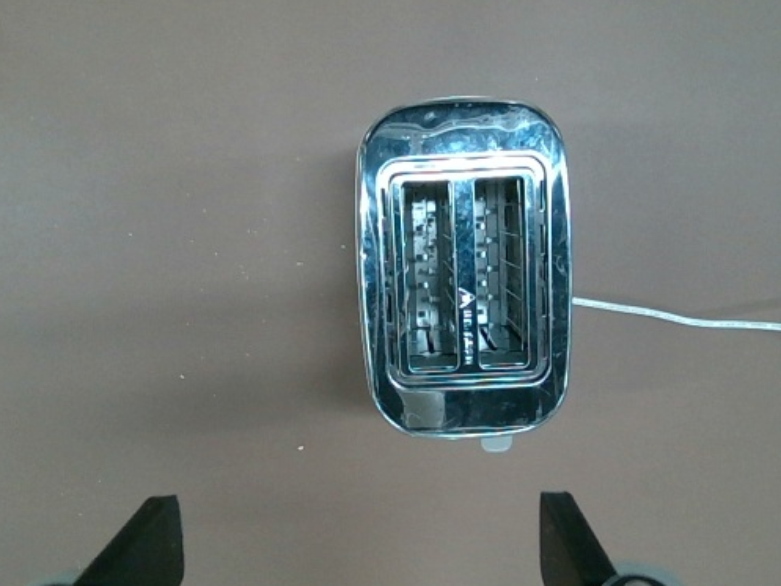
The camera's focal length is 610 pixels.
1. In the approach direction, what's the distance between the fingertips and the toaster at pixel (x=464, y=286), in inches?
11.0
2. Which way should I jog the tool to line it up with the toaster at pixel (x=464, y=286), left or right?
right
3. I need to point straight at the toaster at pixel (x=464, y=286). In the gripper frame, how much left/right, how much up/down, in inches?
2.3 to the right, then 1.0 up
